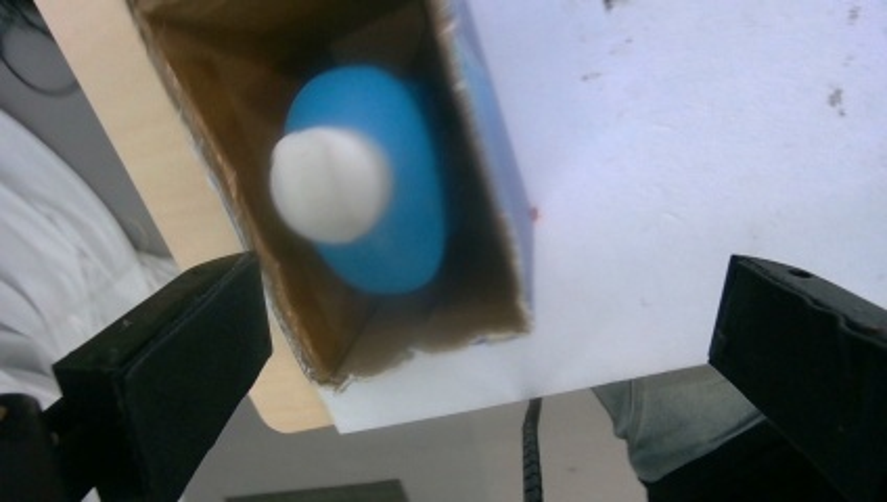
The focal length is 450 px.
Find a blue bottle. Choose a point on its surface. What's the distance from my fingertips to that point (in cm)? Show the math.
Where the fingertips would meet: pixel (485, 277), depth ≈ 11.2 cm
Blue bottle: pixel (392, 189), depth ≈ 13.7 cm
Ahead = object depth − fingertip depth = 13.7 − 11.2 = 2.5 cm
Right of the fingertips ≈ -2.6 cm
Down from the fingertips ≈ -2.5 cm
Straight-line distance = √(ahead² + right² + down²) = √(2.5² + (-2.6)² + (-2.5)²) = 4.4 cm
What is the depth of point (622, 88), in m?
0.28
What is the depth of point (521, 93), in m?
0.29
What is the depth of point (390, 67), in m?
0.29
